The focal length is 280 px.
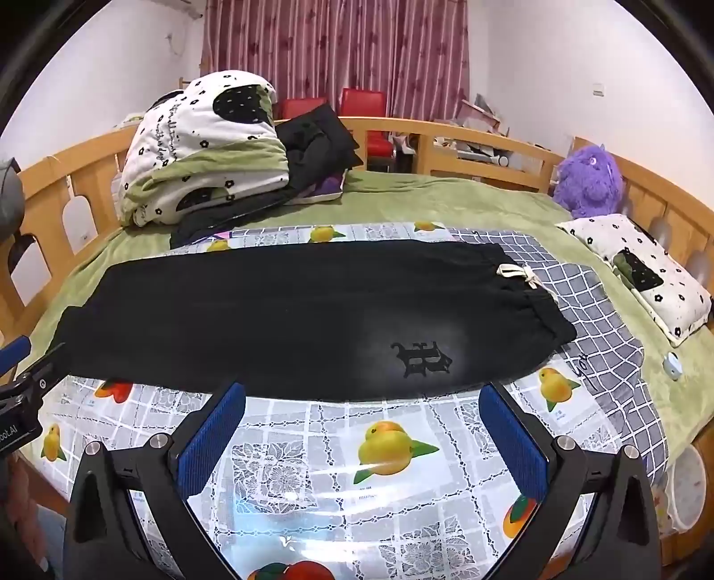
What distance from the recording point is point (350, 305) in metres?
0.380

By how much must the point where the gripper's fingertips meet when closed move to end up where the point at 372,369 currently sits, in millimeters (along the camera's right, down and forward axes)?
(11, 38, 180)

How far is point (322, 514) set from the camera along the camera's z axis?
19.1 centimetres

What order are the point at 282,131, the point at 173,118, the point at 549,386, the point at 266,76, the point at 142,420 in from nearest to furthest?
the point at 142,420 < the point at 549,386 < the point at 173,118 < the point at 282,131 < the point at 266,76

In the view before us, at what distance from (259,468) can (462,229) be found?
2.197 ft

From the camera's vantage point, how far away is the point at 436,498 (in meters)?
0.204

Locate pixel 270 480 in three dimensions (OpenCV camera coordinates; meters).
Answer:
(-0.087, 0.167, 0.212)

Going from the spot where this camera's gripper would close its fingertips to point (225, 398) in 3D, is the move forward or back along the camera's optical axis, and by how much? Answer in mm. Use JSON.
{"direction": "back", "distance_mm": 41}

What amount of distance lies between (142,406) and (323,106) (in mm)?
991

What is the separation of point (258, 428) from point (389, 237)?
0.472 m

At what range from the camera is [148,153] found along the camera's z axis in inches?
20.64

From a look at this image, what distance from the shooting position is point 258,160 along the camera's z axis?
612 millimetres

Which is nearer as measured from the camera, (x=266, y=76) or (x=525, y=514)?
(x=525, y=514)

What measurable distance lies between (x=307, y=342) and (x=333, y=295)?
98mm

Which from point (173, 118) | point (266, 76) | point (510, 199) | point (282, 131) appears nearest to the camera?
point (173, 118)

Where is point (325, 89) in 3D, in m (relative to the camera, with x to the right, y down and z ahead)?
(-0.304, -1.756, 1.740)

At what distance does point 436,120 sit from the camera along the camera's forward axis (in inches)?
78.88

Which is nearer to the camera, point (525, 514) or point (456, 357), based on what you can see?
point (525, 514)

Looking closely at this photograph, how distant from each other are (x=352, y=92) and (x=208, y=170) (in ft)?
5.877

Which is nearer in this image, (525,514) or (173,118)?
(525,514)

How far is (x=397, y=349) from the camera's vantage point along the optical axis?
331 mm

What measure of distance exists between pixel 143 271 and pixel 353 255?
0.456 m

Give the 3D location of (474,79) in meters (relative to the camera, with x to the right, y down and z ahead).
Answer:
(1.011, -2.030, 1.711)

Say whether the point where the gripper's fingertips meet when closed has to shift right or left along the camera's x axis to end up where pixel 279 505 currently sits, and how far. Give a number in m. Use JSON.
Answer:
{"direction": "left", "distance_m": 0.077}

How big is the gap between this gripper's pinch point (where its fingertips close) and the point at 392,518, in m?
0.169

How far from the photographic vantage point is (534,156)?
970 mm

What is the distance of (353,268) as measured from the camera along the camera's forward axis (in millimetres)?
479
